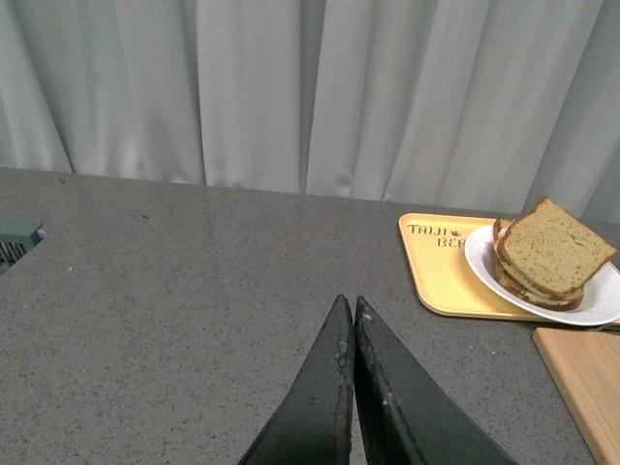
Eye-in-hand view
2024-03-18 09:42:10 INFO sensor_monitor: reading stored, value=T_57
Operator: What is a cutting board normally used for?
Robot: Chopping or slicing food
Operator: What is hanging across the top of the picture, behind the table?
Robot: A pale grey curtain
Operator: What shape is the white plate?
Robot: The white plate is round.
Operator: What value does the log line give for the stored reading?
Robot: The log line gives the value T_57.
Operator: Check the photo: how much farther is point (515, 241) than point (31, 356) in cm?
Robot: 10.7 centimetres
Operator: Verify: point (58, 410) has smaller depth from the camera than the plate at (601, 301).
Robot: Yes
